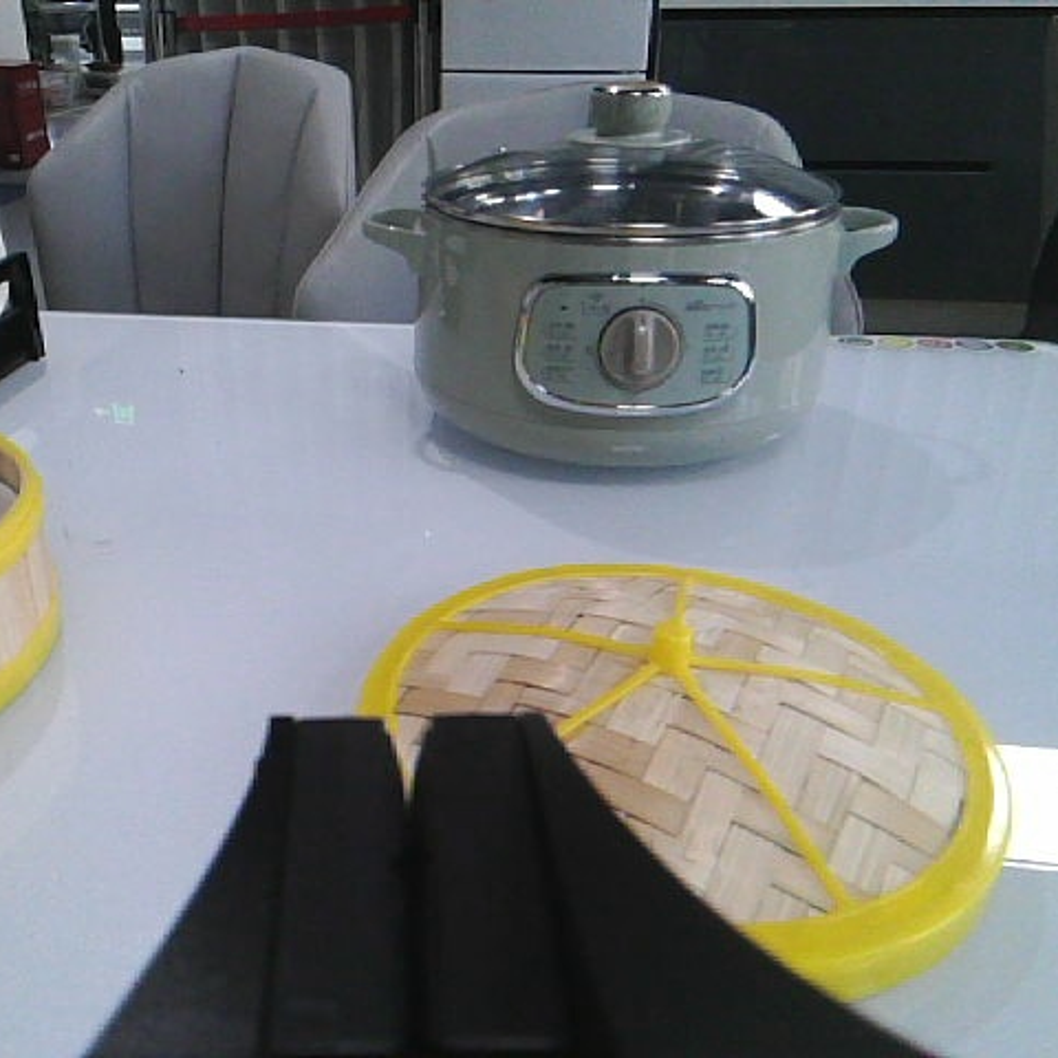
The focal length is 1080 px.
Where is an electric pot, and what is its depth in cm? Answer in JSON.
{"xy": [627, 285], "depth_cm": 54.1}
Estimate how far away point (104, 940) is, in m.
0.326
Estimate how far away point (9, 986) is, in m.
0.311
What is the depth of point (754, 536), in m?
0.552
